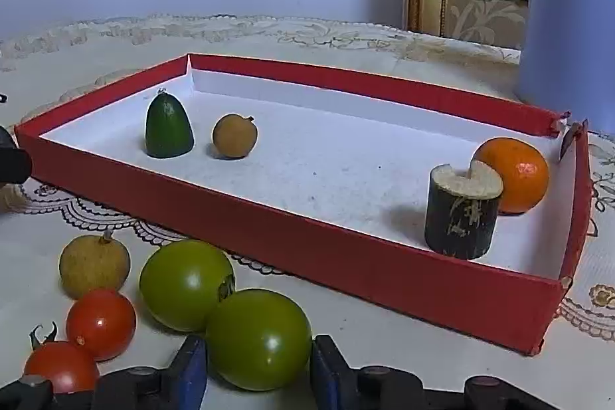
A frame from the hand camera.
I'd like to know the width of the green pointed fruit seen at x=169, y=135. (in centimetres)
2.8 centimetres
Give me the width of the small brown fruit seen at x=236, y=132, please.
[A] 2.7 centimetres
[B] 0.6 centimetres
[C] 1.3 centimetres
[A] 2.7 centimetres
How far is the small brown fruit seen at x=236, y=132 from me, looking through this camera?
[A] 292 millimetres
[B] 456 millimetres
[A] 292 millimetres
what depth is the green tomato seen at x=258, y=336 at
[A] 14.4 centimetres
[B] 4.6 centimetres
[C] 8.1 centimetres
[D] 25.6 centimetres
[A] 14.4 centimetres
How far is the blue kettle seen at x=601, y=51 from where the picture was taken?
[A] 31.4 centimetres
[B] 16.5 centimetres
[A] 31.4 centimetres
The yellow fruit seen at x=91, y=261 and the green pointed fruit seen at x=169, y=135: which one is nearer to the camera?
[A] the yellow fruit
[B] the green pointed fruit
[A] the yellow fruit
